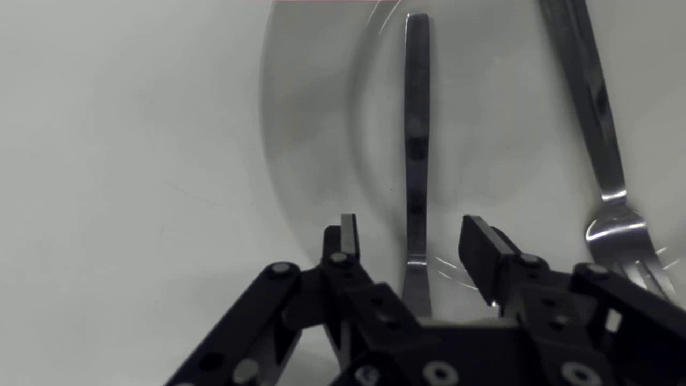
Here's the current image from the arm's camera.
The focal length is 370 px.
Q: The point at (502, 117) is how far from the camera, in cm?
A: 17.3 cm
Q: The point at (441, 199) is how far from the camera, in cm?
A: 18.6 cm
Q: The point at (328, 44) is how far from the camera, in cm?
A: 17.1 cm
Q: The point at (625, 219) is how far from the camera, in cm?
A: 17.0 cm
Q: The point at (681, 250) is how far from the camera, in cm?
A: 16.6 cm
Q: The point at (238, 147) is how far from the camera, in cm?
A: 20.6 cm
